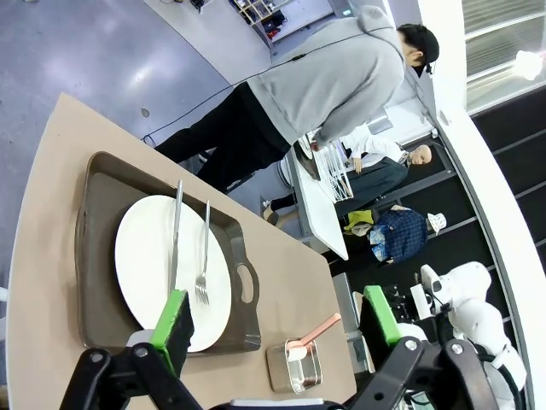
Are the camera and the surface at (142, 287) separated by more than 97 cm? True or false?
false
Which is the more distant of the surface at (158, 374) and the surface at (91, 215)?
Between the surface at (158, 374) and the surface at (91, 215), the more distant from the lens is the surface at (91, 215).
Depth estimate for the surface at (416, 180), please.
The camera is separated from the surface at (416, 180) by 432.4 cm.
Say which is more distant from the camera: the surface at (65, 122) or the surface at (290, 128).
Given the surface at (65, 122) and the surface at (290, 128), the farther one from the lens is the surface at (290, 128).
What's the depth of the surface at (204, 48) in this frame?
The z-distance from the camera to the surface at (204, 48) is 297.2 cm.
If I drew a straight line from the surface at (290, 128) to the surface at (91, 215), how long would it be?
The surface at (290, 128) and the surface at (91, 215) sit about 87.3 cm from each other.
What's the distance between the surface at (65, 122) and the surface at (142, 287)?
The direct distance between the surface at (65, 122) and the surface at (142, 287) works out to 26.9 cm.
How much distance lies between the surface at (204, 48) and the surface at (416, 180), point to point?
Taking depth into account, the surface at (204, 48) and the surface at (416, 180) are 346.6 cm apart.
